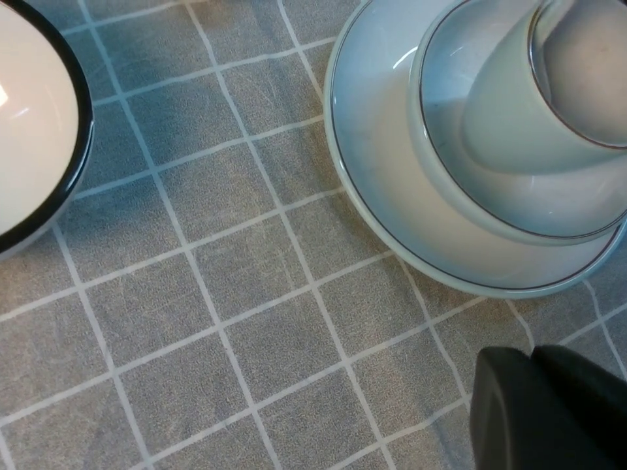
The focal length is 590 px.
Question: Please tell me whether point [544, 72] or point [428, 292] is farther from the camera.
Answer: point [428, 292]

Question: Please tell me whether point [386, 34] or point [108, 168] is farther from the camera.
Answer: point [386, 34]

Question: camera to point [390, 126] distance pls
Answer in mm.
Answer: about 303 mm

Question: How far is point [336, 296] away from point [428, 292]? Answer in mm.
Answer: about 49 mm

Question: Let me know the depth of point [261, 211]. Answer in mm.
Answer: about 280 mm

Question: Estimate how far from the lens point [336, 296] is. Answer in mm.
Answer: about 281 mm

